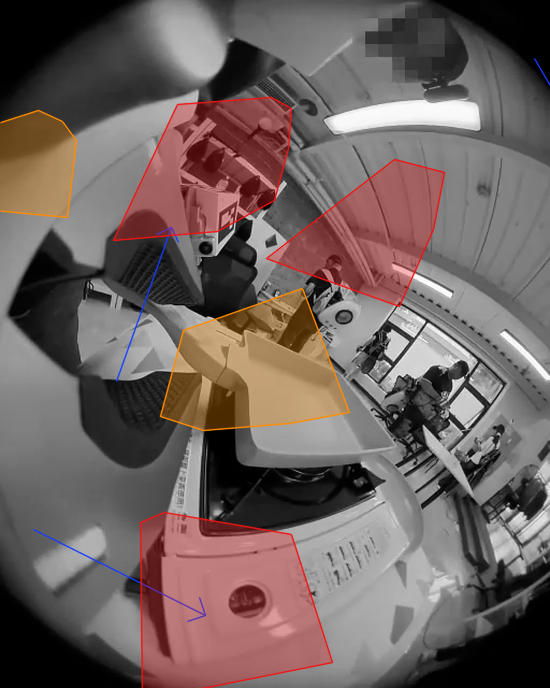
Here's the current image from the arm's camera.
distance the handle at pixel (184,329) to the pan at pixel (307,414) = 7 in
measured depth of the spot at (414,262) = 95 in
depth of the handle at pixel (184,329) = 4 in
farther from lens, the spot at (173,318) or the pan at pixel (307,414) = the pan at pixel (307,414)
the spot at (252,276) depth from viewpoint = 59 in
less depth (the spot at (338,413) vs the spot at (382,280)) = the spot at (338,413)
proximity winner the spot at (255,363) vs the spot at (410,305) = the spot at (255,363)
